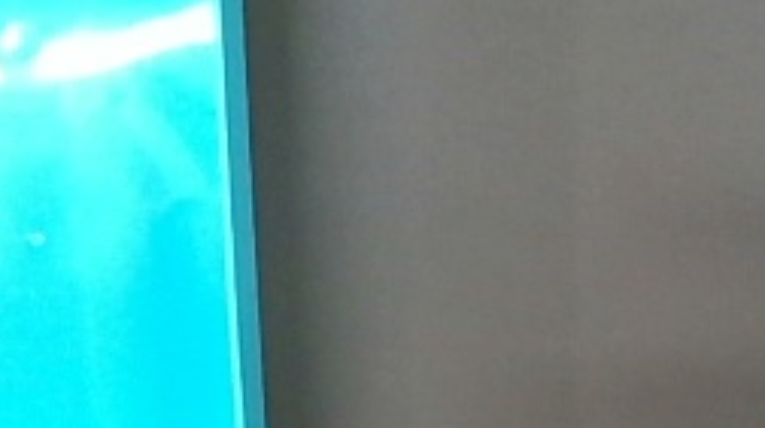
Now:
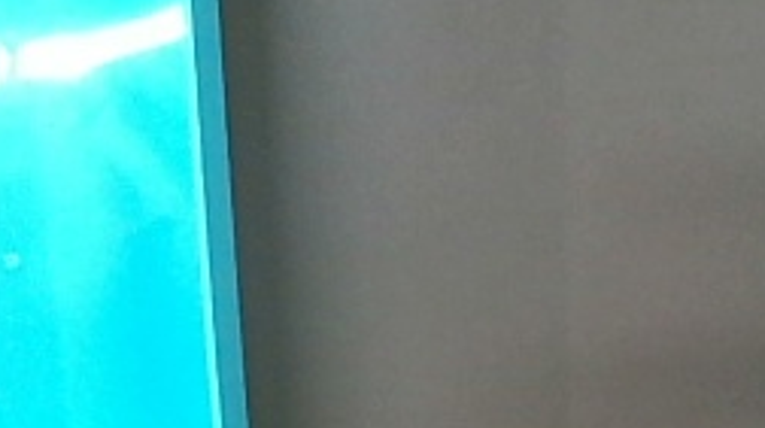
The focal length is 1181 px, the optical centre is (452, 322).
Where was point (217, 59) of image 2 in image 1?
[240, 46]
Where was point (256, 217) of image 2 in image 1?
[276, 200]
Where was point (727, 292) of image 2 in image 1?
[732, 279]
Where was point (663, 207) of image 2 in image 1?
[670, 195]
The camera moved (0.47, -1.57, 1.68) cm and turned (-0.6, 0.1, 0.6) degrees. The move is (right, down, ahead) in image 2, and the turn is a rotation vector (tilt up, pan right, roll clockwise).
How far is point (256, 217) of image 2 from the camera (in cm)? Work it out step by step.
Same point in image 1: (276, 200)
Lens distortion: small
With the camera's turn undone = (276, 200) rotated by (0.6, -0.1, -0.6) degrees = (272, 189)
Shift in y = 189 − 217 = -28 px
Pixels from centre = 189 − 322 = -133 px
Depth = (focal length × move down − pixels from centre × move ahead) / shift = (1181 × (-1.57) − (-133) × 1.68) / (-28) = (-1854.17 − (-223.44)) / (-28) = -1630.73 / (-28) = 58.2 cm
